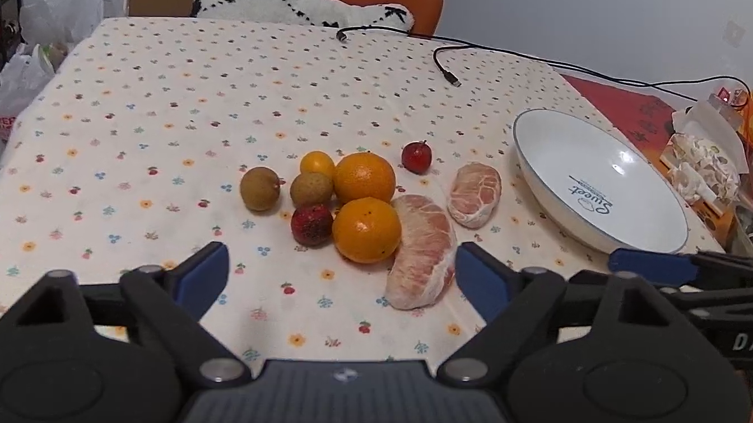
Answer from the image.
Question: The flowered cloth @ column 122, row 168 needs to end up where the dark red fruit @ column 312, row 224 is; how far left/right, up/down and forward/back should it go by the camera's axes? Answer in inches.
Answer: 5.3 right / 1.2 down / 0.6 back

Question: The flowered cloth @ column 122, row 168 stays where it is. Does the yellow fruit @ column 315, row 160 need to be moved left or right to reach it?
Answer: left

Question: Given a maximum jaw aperture of 0.5in, is the dark red fruit @ column 312, row 224 too wide to be grasped between the jaws? Return a boolean.
Answer: True

Question: With the flowered cloth @ column 122, row 168 as the goal, is the required motion of the small red fruit @ column 415, row 155 to the left or to the right in the image?
Answer: left

Question: To put the dark red fruit @ column 312, row 224 at the yellow fruit @ column 315, row 160, which way in the frame must it move? Answer with up or down.
Answer: up

